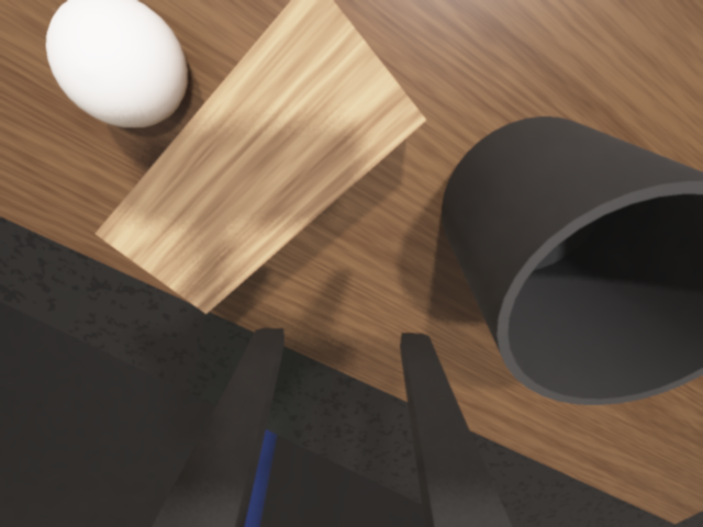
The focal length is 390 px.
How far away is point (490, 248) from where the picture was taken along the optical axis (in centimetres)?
11.7

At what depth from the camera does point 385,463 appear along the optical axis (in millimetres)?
277

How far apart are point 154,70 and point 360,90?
2.52 inches

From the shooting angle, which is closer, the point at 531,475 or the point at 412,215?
the point at 412,215

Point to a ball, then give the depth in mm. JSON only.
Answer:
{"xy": [116, 60], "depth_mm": 113}

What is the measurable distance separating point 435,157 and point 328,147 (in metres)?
0.060

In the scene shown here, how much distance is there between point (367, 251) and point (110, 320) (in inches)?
5.73

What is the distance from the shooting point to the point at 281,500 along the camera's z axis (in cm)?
158.4

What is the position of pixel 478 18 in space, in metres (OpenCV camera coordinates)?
(0.045, -0.088, 0.139)

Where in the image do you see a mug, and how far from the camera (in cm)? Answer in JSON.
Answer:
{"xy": [600, 279], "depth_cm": 16.2}

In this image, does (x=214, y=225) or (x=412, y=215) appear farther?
(x=412, y=215)

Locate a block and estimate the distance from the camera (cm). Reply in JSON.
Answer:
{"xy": [264, 155], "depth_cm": 12.5}

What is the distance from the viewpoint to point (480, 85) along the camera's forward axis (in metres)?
0.150

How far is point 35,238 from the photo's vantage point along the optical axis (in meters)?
0.187

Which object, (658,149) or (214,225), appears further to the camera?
(658,149)

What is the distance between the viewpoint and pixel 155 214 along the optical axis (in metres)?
0.136

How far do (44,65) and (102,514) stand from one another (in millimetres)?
2099

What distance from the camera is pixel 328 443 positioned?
10.45 inches

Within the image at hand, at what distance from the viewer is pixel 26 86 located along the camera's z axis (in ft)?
0.496

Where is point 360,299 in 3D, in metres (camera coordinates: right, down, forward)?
(0.005, 0.019, 0.202)
